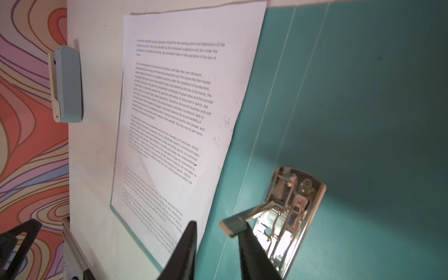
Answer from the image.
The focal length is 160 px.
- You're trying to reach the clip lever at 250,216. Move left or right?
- Right
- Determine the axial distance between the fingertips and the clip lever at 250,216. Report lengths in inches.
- Around 0.2 inches
